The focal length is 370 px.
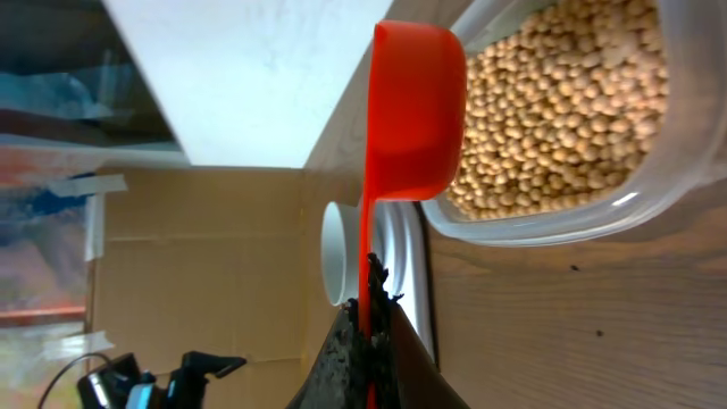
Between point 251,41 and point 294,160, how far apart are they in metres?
0.605

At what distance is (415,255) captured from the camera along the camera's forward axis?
1.235ft

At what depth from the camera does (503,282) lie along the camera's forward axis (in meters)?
0.272

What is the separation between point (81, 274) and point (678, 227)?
1.312 m

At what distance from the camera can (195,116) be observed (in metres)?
0.806

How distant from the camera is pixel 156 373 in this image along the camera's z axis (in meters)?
1.028

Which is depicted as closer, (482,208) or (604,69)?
(604,69)

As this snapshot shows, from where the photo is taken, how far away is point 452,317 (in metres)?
0.338

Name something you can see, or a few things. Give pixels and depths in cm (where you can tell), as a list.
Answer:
- scoop [415,114]
- beans [557,114]: 16.7 cm

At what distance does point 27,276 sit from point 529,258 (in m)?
1.327

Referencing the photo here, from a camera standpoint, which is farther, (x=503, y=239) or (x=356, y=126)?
(x=356, y=126)

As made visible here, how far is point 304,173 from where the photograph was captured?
3.861ft

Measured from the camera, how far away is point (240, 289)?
112.5 centimetres

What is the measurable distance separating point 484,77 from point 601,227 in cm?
10.9

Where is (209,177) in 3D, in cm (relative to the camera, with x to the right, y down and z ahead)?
(-47.5, -7.8, 116.2)

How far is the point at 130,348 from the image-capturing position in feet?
3.391

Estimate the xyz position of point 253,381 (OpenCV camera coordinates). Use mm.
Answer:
(-315, 532, 1091)

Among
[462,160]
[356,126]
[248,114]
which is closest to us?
[462,160]
